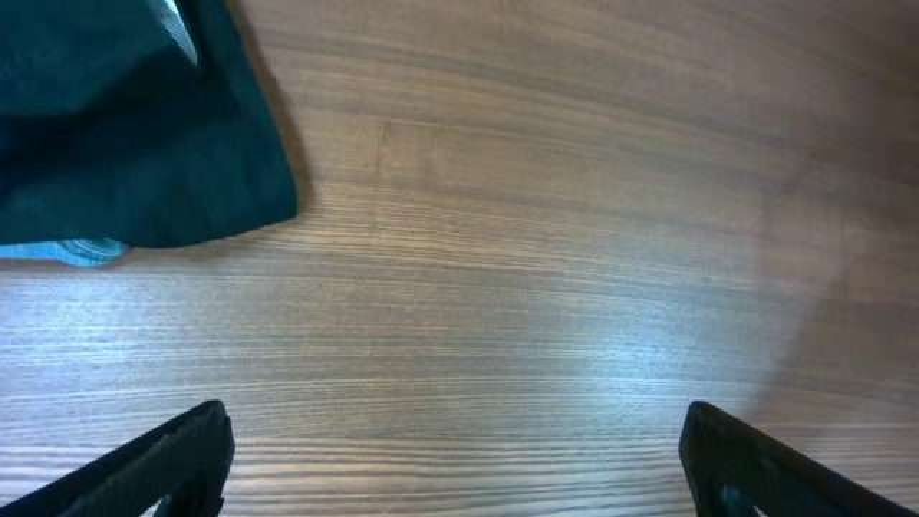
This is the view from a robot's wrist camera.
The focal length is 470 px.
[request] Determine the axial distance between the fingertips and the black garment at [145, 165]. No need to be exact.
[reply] 16 cm.
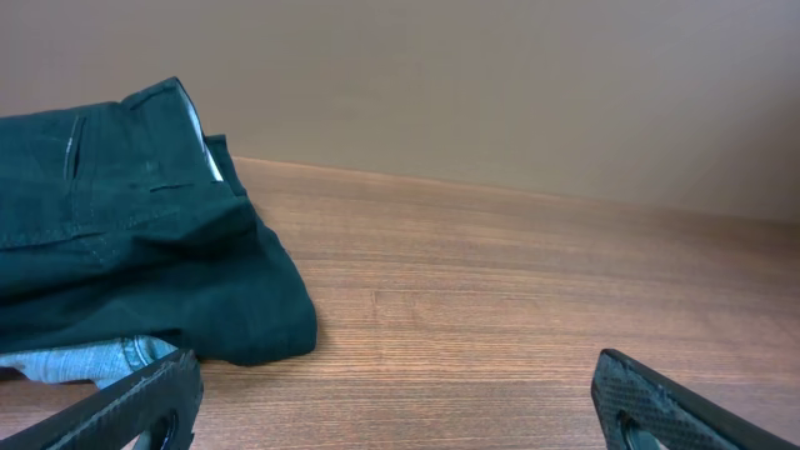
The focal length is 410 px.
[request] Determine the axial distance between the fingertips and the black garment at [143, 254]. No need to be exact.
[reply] 14 cm.
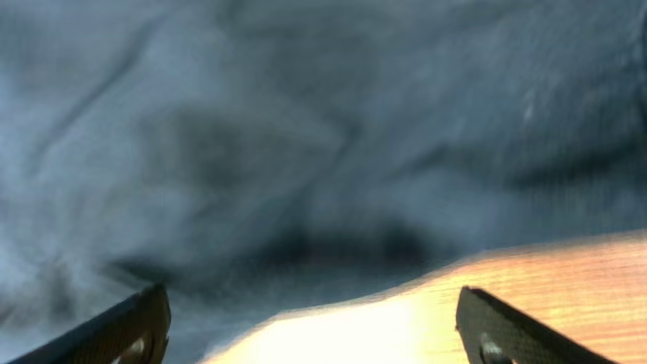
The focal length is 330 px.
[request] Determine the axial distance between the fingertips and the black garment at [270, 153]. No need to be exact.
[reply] 3 cm.
